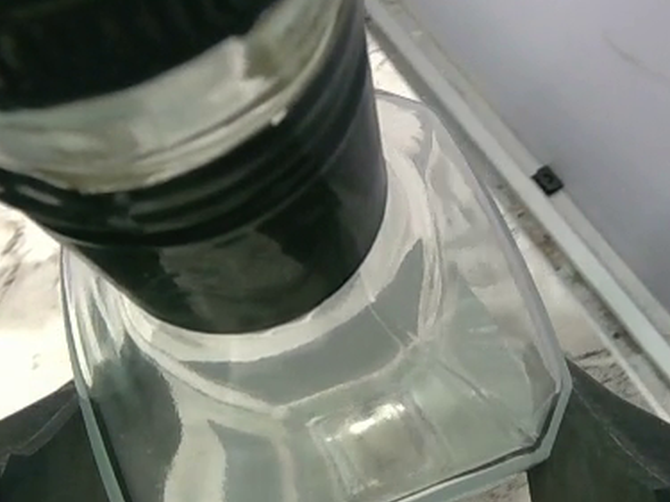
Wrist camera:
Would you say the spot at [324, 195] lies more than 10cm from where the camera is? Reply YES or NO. NO
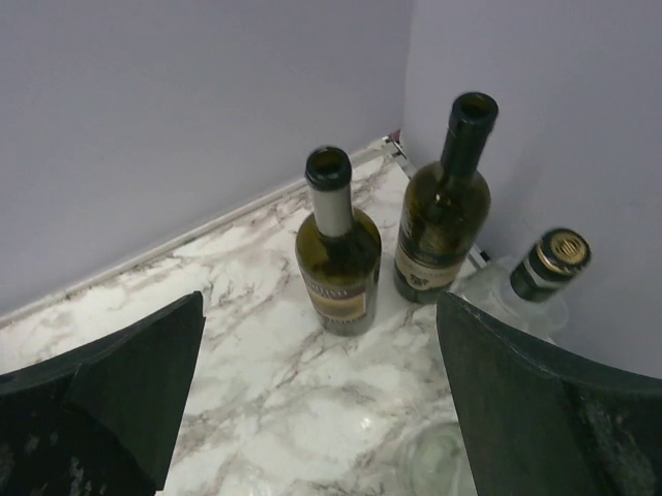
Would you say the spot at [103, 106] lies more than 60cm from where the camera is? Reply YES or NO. NO
